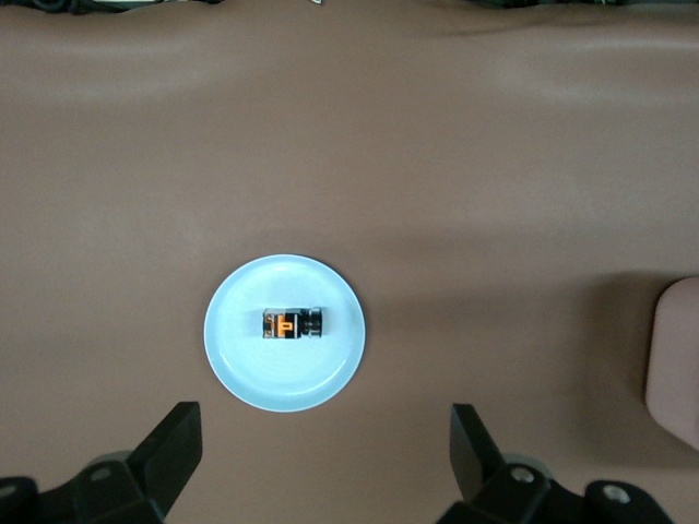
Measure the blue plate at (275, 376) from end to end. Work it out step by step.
Actual size ≈ 18.5 cm
Endpoints: (204, 332), (364, 332)
Size in the image = 364 − 204 = 160 px
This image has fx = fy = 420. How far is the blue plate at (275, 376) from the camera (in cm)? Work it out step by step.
Depth = focal length × actual size ÷ size in the image = 420 × 18.5 ÷ 160 = 48.6 cm
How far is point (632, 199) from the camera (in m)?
0.528
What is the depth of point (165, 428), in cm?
13.0
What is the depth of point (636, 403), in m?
0.547
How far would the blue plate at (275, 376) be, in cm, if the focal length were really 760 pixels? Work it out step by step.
Depth = focal length × actual size ÷ size in the image = 760 × 18.5 ÷ 160 = 87.9 cm
